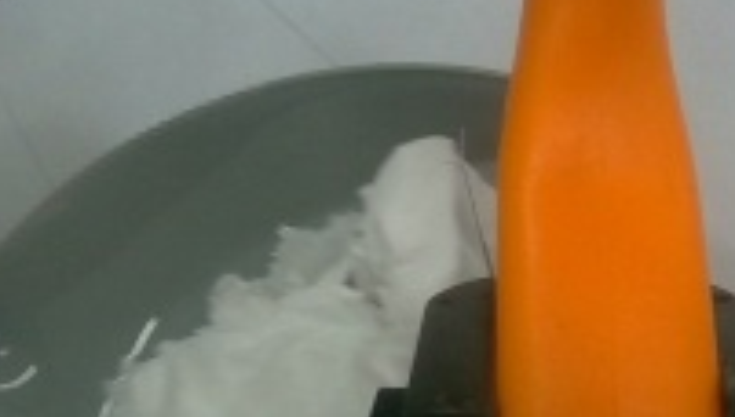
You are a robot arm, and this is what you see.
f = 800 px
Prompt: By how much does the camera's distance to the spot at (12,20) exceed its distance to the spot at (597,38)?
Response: 0.246 meters.

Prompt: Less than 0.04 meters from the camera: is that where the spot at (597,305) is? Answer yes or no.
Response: No.

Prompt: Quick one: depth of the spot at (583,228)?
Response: 0.086 meters.

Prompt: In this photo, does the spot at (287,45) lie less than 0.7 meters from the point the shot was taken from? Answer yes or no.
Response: Yes.

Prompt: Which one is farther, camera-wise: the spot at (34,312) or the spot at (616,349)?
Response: The spot at (34,312).

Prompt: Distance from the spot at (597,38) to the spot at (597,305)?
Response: 0.034 meters.

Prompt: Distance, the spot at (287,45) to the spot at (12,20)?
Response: 0.133 meters.

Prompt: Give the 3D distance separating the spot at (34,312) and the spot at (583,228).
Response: 0.155 meters.

